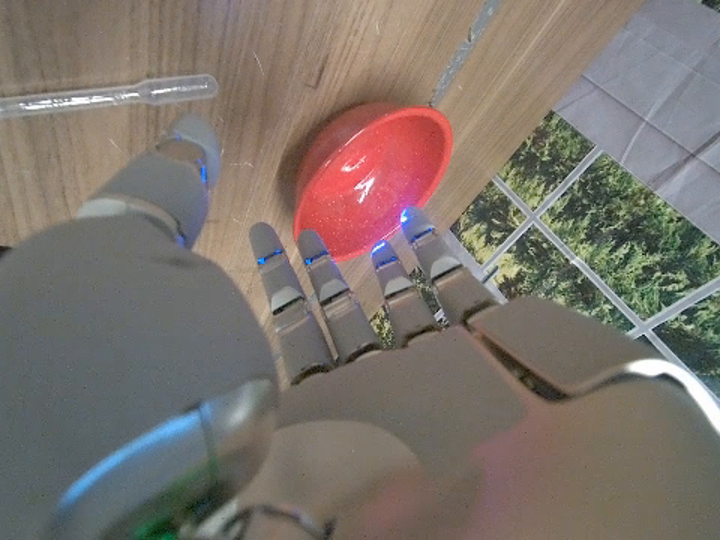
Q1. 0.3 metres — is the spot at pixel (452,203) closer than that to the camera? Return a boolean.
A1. false

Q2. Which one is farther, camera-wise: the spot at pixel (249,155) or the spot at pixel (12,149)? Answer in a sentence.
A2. In terms of distance to the camera, between the spot at pixel (249,155) and the spot at pixel (12,149) the larger belongs to the spot at pixel (249,155).

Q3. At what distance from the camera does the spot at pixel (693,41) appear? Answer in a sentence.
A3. From the viewpoint of this photo, the spot at pixel (693,41) is 0.379 metres away.

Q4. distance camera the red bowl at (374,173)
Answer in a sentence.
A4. The camera is separated from the red bowl at (374,173) by 0.340 metres.

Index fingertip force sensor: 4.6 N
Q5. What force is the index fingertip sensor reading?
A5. The index fingertip sensor reads 4.6 N.

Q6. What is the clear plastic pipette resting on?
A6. The pipette is lying on a wood-grain surface.

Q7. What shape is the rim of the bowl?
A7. Round

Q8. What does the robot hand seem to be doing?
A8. Reaching for a bowl

